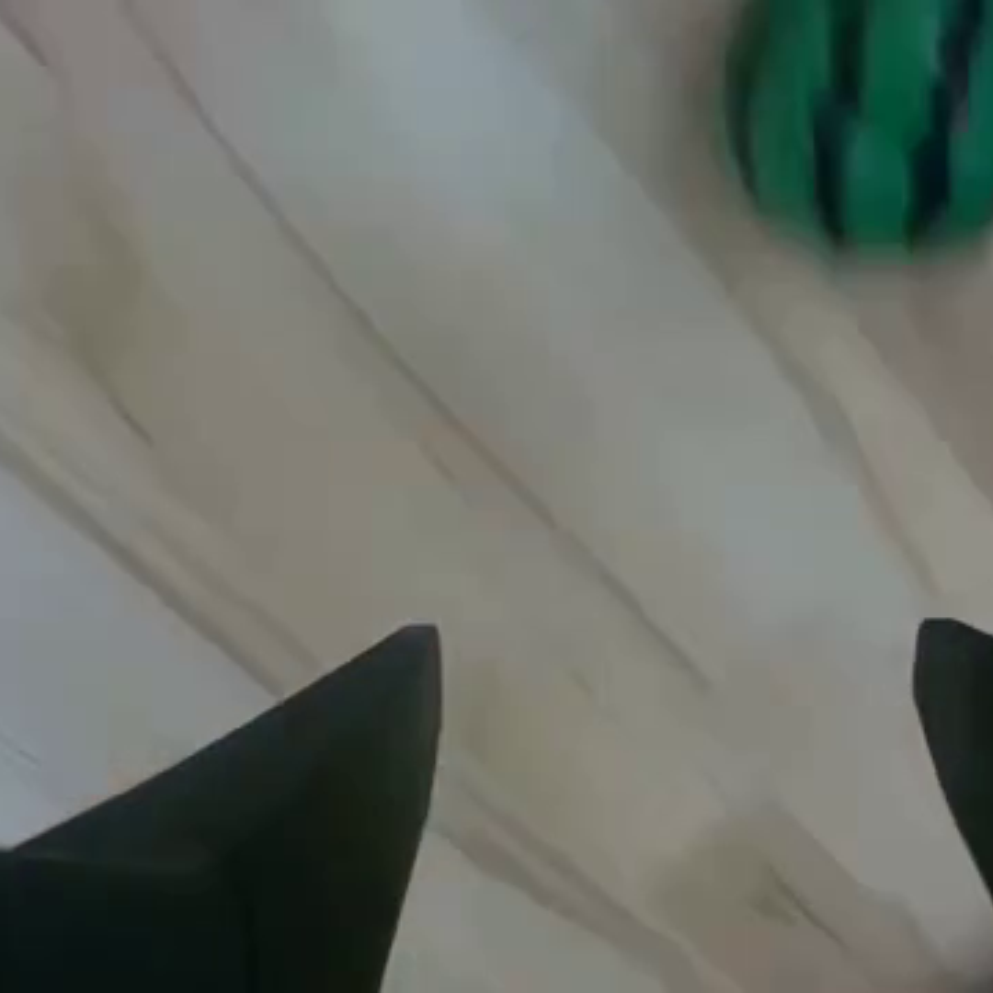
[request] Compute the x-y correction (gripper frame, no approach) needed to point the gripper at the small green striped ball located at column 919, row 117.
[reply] Right by 0.04 m / up by 0.06 m
